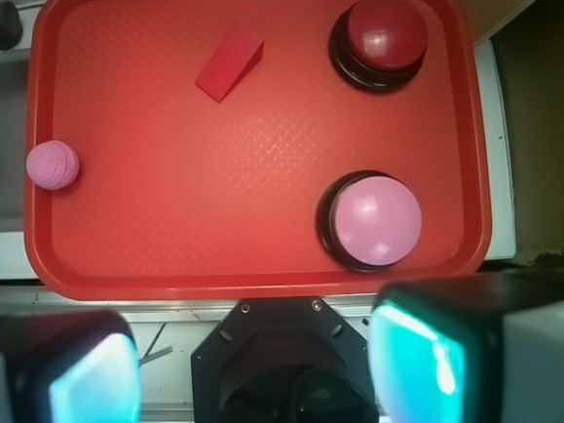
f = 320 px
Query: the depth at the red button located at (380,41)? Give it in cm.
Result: 27.0 cm
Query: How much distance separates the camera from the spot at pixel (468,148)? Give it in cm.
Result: 30.3 cm
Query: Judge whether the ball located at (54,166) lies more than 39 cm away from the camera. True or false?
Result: false
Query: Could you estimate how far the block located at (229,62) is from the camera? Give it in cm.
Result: 27.9 cm
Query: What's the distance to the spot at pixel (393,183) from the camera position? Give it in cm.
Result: 26.7 cm
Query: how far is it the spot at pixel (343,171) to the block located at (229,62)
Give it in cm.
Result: 14.0 cm
